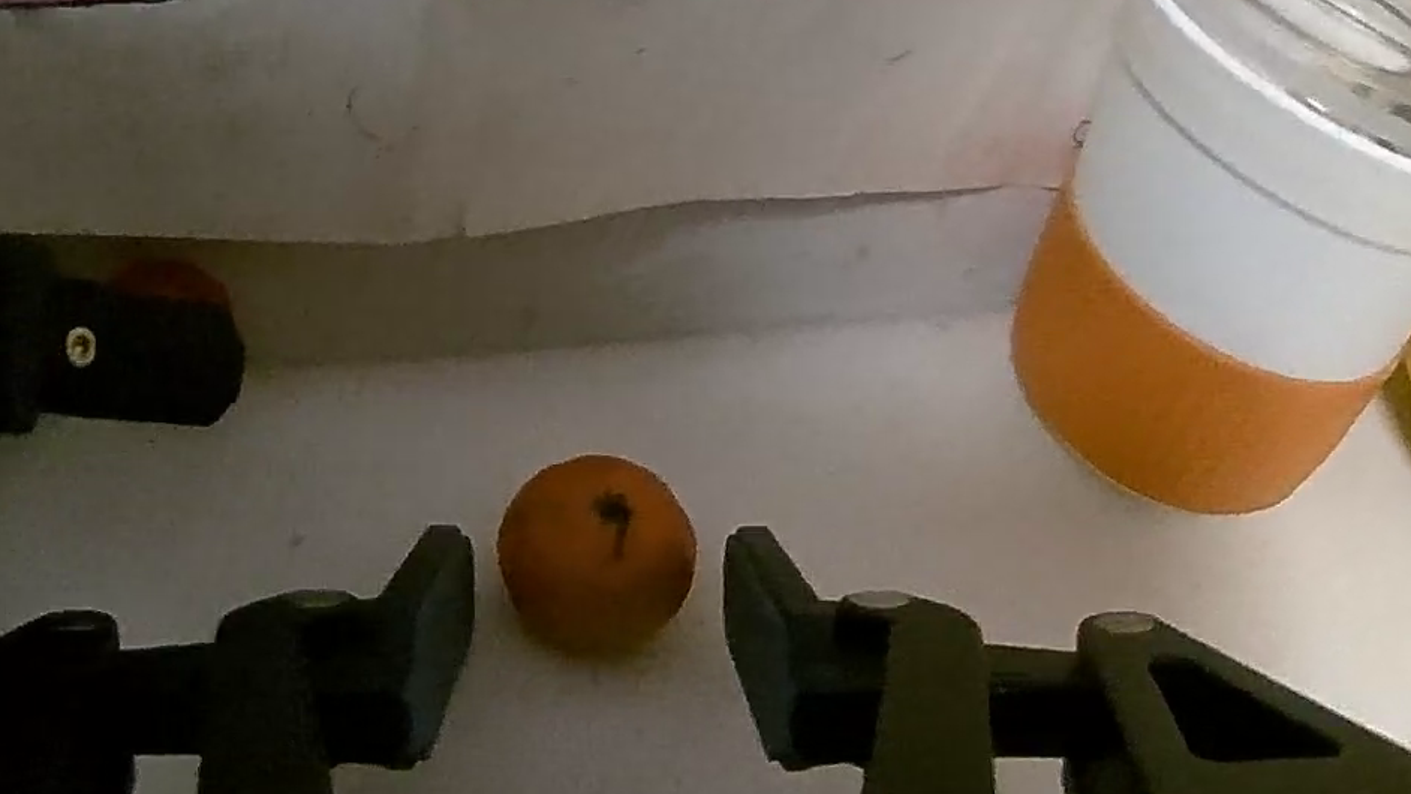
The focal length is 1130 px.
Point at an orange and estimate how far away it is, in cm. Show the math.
Location: (598, 540)
Endpoints: (566, 462), (629, 649)
Span in the image = √((629 - 566)² + (649 - 462)²) = 197 px
Actual span ≈ 2.9 cm
Distance = focal length · actual span / span in the image = 1130 · 2.9 / 197 = 16.6 cm
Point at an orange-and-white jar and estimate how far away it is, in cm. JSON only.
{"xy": [1288, 168], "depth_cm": 15.0}
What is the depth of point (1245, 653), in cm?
17.4
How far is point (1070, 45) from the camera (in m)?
0.202
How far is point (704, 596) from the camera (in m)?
0.176
